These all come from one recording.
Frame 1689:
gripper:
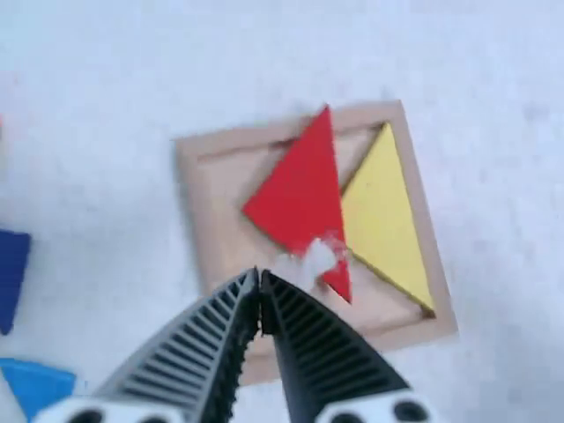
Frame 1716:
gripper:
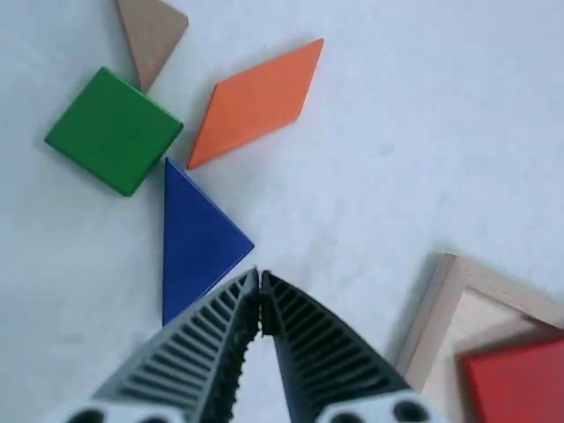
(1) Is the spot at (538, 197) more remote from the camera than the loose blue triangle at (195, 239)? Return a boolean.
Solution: true
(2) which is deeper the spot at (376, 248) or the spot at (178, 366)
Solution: the spot at (376, 248)
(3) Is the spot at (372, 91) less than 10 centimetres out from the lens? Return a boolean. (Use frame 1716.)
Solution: false
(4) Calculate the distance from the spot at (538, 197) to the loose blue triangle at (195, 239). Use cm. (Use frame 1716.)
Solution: 15.7 centimetres
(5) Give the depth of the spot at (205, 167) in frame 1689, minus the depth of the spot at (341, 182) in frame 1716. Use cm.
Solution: 3.8 centimetres
